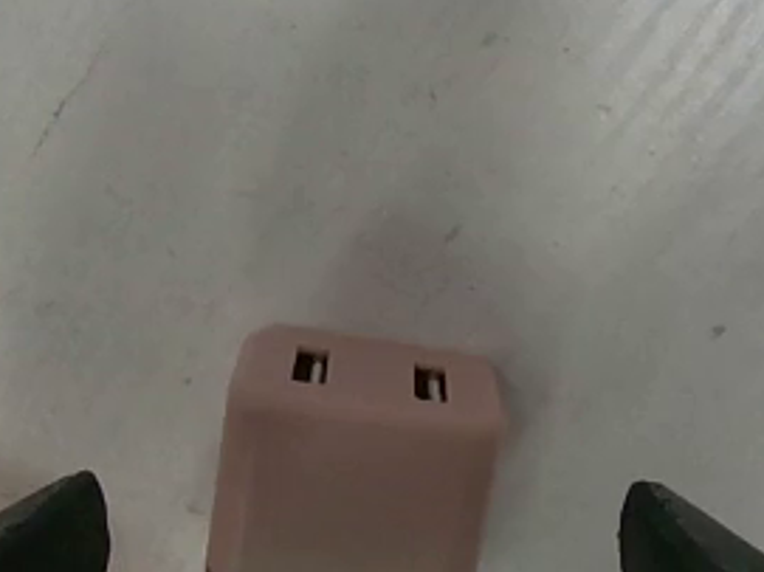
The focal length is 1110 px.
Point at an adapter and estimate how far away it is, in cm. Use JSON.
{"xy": [362, 443], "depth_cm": 15.5}
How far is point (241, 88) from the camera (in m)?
0.158
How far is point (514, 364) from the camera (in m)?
0.178
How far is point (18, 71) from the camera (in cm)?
15.7
